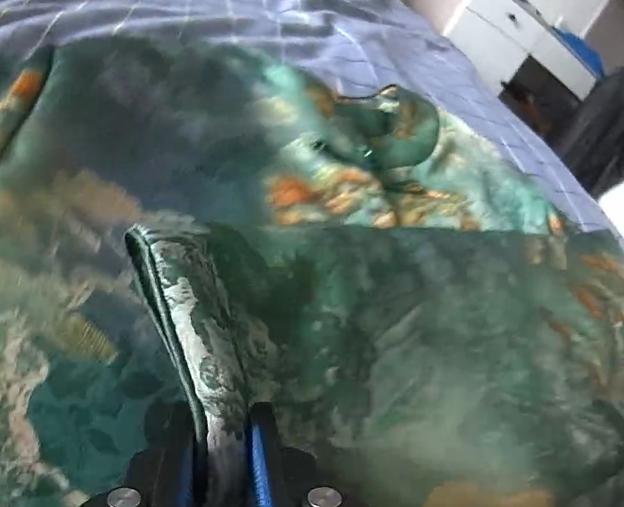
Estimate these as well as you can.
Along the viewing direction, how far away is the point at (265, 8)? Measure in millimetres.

489

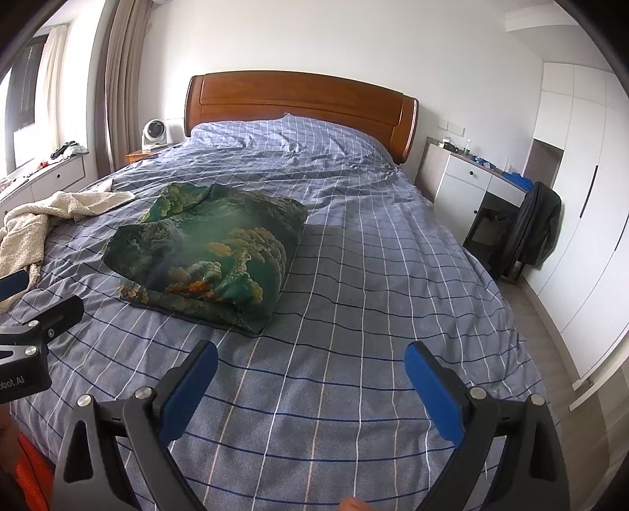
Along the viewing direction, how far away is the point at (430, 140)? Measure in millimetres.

1606

